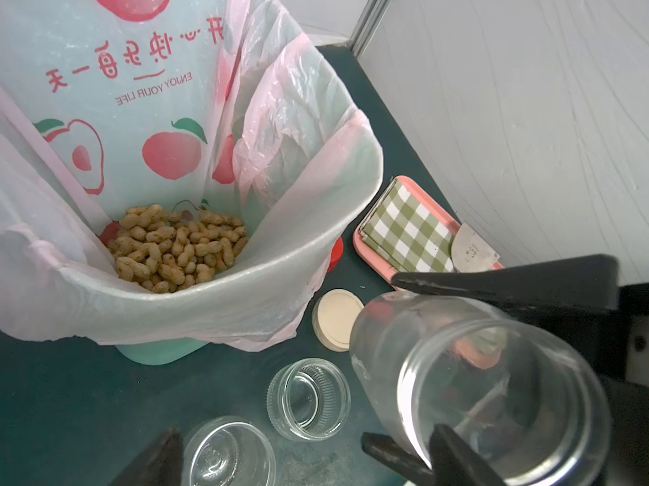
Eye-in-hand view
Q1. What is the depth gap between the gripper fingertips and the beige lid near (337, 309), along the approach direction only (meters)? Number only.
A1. 0.311

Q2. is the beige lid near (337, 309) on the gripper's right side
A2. Yes.

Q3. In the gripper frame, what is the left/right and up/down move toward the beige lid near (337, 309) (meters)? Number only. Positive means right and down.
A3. 0.045, 0.162

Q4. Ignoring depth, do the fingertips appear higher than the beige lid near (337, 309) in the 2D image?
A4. No.

